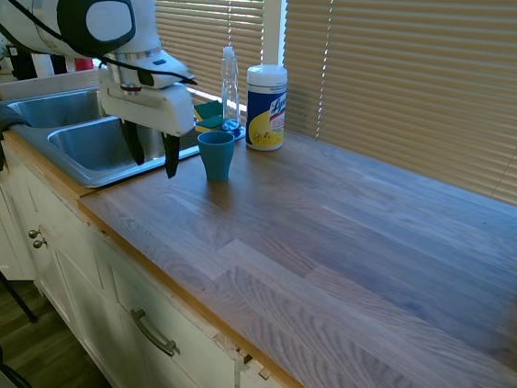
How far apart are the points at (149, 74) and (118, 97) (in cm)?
12.4
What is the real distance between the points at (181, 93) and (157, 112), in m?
0.06
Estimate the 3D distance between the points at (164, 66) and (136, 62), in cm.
4.1
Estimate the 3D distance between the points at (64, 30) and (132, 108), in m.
0.19
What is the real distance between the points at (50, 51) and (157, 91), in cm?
14.6
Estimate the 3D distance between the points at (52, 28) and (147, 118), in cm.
19.3
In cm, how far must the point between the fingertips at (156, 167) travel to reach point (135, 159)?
4.6
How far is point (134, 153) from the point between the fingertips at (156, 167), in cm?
5.0
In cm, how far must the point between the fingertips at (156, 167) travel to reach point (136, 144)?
5.7
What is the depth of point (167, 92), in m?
0.54
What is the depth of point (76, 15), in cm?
42.2
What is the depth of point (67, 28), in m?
0.43
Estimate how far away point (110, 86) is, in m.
0.62
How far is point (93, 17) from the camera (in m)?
0.43
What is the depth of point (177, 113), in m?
0.55
